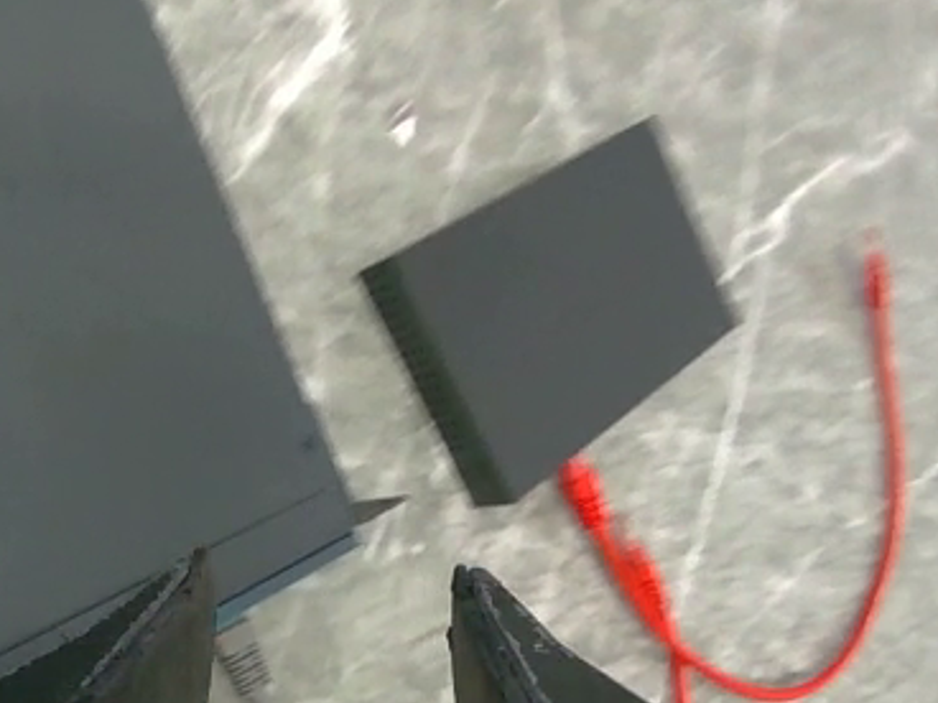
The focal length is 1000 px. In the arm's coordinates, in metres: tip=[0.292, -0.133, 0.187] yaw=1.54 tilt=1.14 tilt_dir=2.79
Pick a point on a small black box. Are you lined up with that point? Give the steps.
Small black box: at (564, 299)
Going straight down, the gripper lands at: (65, 596)
Gap right in the picture ≈ 0.188 m
Gap up in the picture ≈ 0.119 m
Picture right, in the arm's axes = (cos(yaw), sin(yaw)) = (cos(1.54), sin(1.54)) = (0.031, 1.000)
Picture up, in the arm's axes = (-sin(yaw), cos(yaw)) = (-1.000, 0.031)
Move = gap right × picture right + gap up × picture up = 0.188 × (0.031, 1.000) + 0.119 × (-1.000, 0.031) = (-0.113, 0.192) m
Target = tip + move = (0.292, -0.133) + (-0.113, 0.192) = (0.179, 0.059) m
Distance to move = √((-0.113)² + 0.192²) = 0.223 m
Lined up (within 0.02 m)? 0.223 ≥ 0.02, so no
